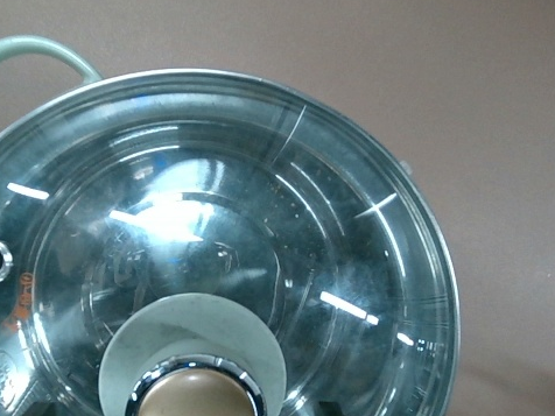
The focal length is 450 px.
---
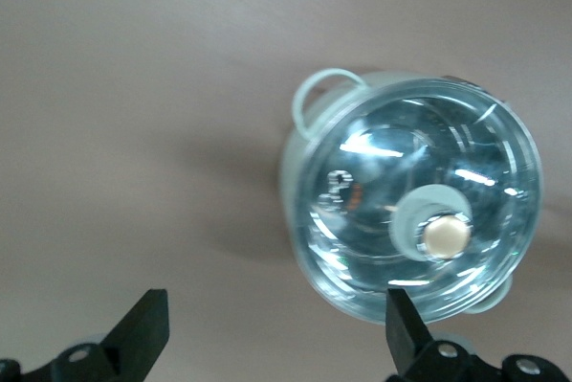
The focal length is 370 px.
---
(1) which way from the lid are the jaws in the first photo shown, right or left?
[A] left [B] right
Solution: B
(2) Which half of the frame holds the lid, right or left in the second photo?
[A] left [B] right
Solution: B
